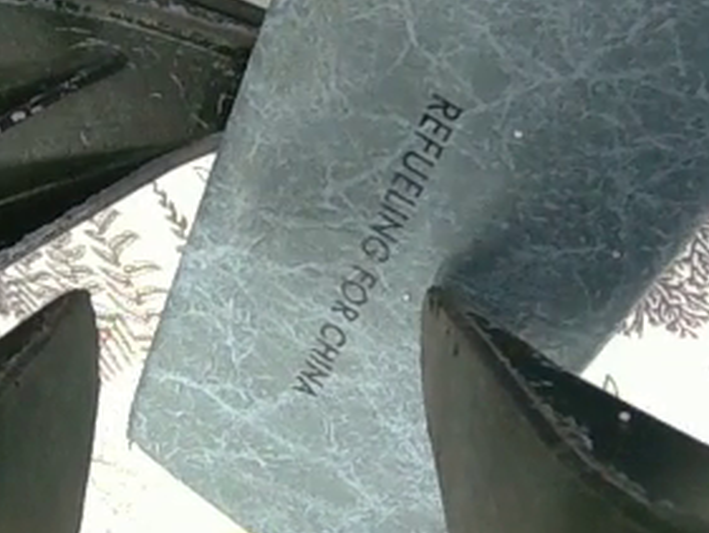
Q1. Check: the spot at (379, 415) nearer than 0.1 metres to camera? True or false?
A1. false

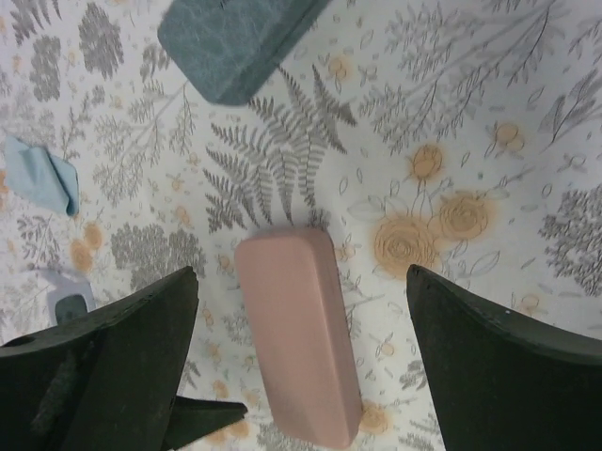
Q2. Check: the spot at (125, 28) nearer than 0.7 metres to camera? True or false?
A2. true

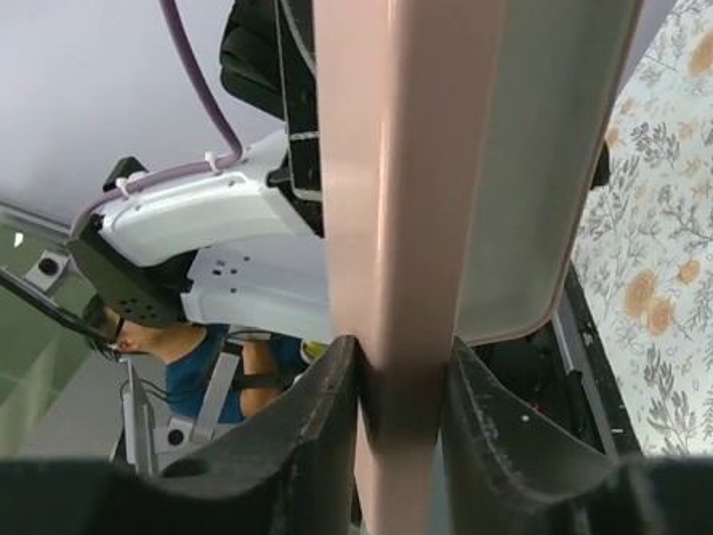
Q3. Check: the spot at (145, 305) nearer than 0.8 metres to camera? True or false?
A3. true

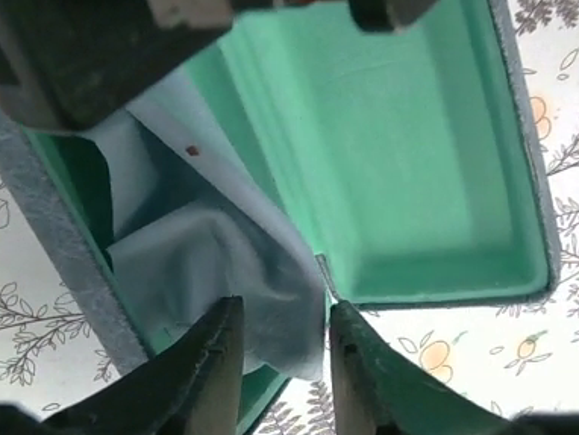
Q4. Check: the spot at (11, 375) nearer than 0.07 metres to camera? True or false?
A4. false

